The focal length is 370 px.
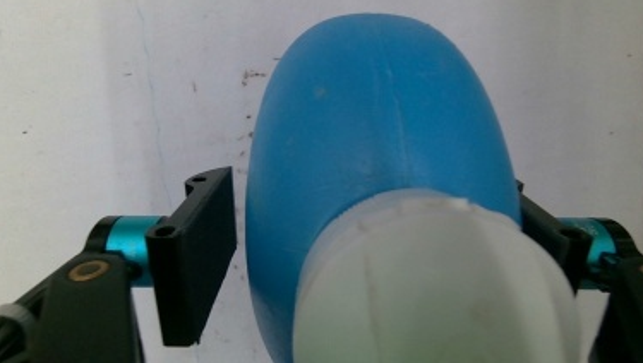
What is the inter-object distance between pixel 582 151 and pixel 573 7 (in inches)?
3.40

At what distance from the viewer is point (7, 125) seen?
8.54 inches

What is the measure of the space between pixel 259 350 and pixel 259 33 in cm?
19.8

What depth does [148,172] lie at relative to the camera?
224 mm

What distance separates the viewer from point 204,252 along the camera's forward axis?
0.087 metres

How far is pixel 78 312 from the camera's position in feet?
0.191

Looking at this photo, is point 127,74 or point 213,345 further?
point 213,345

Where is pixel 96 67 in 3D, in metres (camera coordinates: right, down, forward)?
(-0.132, -0.067, 0.215)

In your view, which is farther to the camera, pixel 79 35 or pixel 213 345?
pixel 213 345

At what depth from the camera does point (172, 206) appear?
0.744ft

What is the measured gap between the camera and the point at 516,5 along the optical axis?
221 millimetres

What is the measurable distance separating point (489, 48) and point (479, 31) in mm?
12

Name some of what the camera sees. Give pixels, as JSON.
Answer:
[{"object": "cap", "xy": [431, 295]}]

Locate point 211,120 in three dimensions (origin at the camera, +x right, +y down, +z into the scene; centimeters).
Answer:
(-6.6, -3.6, 22.2)

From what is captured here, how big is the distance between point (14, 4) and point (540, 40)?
1.008 feet

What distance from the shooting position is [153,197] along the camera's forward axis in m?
0.226

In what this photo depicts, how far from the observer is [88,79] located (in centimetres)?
21.6
